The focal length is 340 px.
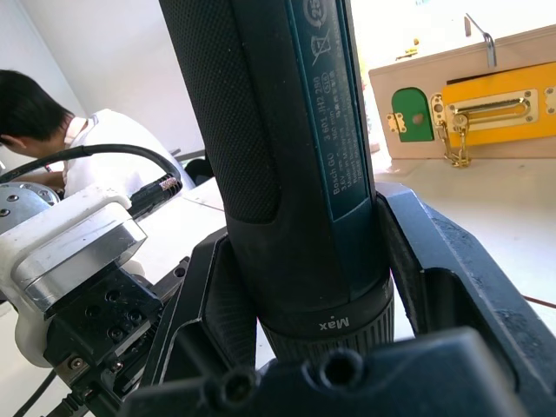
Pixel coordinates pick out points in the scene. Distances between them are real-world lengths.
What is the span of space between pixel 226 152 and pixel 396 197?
3.9 centimetres

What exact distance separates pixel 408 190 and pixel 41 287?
0.356 feet

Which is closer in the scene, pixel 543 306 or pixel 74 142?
pixel 543 306

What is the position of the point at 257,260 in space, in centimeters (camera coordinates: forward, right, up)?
(7.3, -0.4, -1.2)

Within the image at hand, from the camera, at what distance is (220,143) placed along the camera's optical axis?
6.4cm

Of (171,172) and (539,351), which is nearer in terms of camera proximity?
(539,351)

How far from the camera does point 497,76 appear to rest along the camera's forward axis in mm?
341

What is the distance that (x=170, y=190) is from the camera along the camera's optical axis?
5.86 inches

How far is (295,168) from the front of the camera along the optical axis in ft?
0.201

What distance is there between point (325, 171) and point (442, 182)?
37.3cm

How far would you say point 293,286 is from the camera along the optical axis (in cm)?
7.3

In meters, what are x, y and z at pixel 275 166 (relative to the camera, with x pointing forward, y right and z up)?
(0.061, 0.000, 0.007)

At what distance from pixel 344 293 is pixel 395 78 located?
1.329 ft

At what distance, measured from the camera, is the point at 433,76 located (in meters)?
0.384

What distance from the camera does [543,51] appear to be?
309 millimetres

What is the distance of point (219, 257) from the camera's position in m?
0.074

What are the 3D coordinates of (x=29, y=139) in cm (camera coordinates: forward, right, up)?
(92.3, -68.5, 18.2)

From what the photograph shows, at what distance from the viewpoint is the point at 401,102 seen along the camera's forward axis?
429 millimetres

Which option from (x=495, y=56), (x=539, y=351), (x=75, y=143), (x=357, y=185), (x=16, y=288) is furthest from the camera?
(x=75, y=143)

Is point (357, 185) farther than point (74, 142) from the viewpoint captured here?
No

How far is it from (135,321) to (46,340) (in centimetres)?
4.3

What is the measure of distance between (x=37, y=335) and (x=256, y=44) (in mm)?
161

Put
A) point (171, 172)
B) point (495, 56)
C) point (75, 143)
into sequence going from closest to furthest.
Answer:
1. point (171, 172)
2. point (495, 56)
3. point (75, 143)
